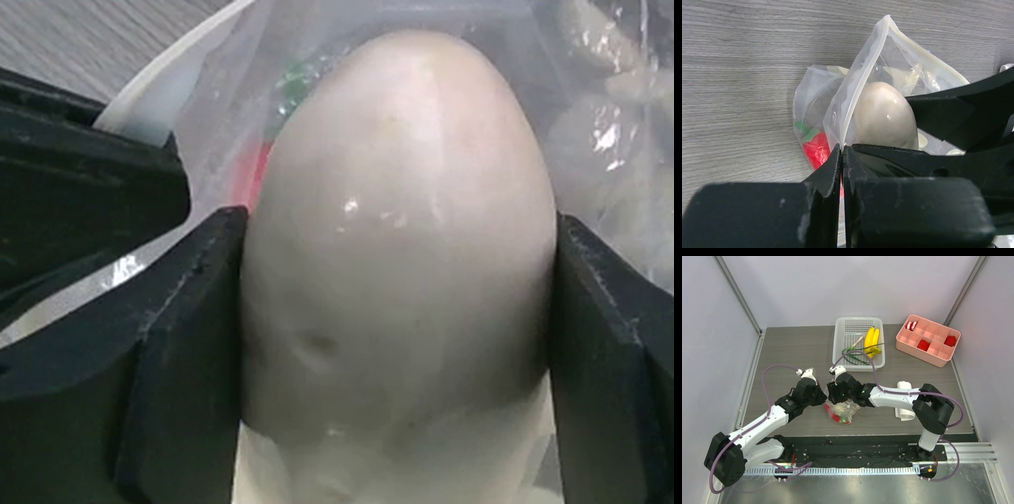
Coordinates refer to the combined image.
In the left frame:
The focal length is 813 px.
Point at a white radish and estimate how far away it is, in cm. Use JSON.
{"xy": [398, 139], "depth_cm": 11.4}
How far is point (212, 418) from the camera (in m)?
0.109
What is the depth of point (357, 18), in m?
0.222
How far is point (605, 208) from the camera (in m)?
0.205
